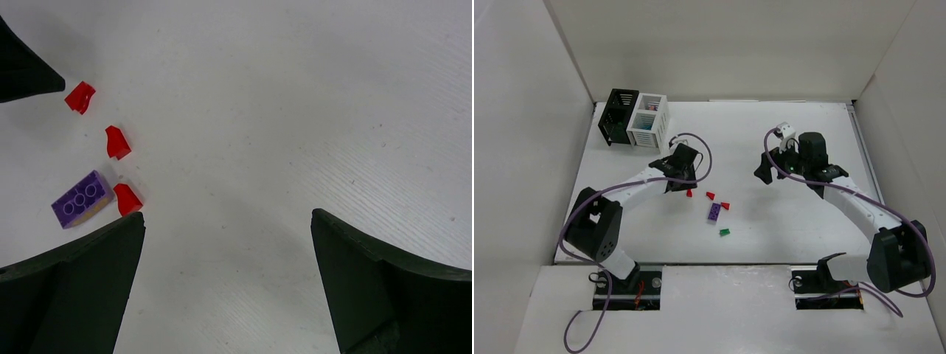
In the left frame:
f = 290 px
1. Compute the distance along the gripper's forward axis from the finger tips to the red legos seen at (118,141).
Estimated 15.1 centimetres.
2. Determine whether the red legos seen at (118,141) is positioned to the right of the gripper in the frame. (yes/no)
No
